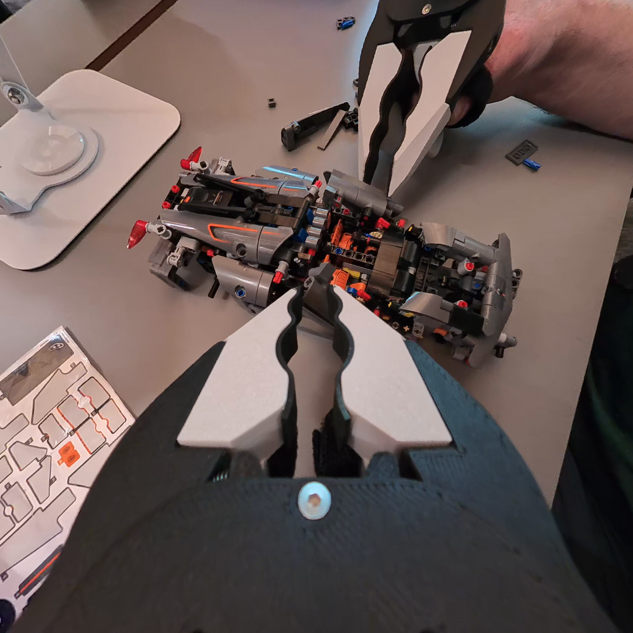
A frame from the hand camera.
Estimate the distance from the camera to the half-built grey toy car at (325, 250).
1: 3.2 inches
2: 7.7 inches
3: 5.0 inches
2
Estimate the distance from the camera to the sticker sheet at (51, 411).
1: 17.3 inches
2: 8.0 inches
2
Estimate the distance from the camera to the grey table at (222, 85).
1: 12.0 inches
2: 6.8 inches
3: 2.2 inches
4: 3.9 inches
1
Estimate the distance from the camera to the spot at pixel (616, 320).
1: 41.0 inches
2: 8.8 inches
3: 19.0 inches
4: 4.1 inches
2
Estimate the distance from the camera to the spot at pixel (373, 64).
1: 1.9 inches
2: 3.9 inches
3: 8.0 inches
3
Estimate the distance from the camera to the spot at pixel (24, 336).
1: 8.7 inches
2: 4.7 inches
1
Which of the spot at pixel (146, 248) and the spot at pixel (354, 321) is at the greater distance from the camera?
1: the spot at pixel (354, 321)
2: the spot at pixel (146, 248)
2
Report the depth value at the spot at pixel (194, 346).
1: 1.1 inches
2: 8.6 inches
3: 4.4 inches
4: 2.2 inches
2
